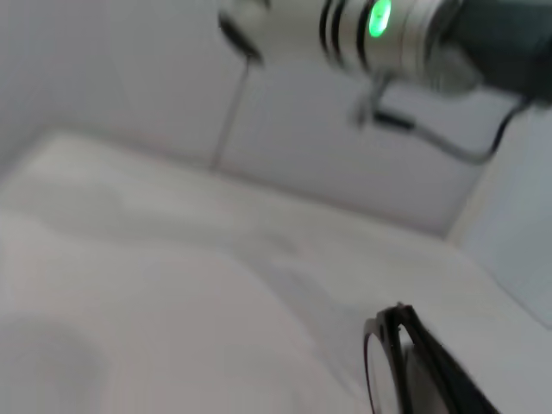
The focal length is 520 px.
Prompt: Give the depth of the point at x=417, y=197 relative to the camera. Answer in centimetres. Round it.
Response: 69 cm

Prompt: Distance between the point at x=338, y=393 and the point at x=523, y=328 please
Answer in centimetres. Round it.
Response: 32 cm

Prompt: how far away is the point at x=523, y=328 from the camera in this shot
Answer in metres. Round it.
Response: 0.56 m

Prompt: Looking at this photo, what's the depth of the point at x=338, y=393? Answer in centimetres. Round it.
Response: 33 cm

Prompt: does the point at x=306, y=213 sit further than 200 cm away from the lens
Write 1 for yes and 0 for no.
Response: 0

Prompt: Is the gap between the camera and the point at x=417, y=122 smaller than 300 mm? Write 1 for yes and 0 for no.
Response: 0

